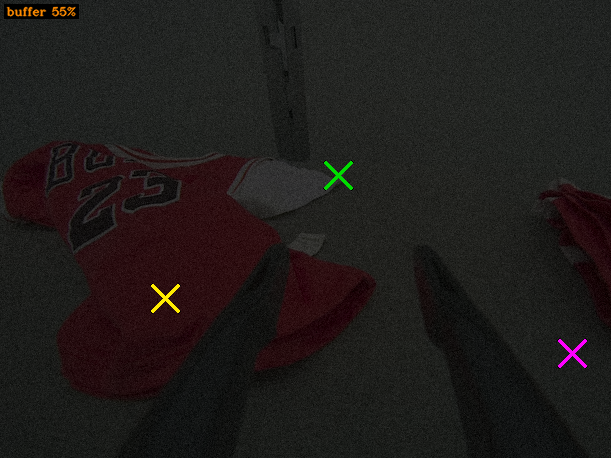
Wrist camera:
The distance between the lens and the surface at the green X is 35.3cm.
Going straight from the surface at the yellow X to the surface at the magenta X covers 24.1cm.
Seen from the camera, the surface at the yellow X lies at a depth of 18.7cm.
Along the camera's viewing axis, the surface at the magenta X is 16.8cm out.
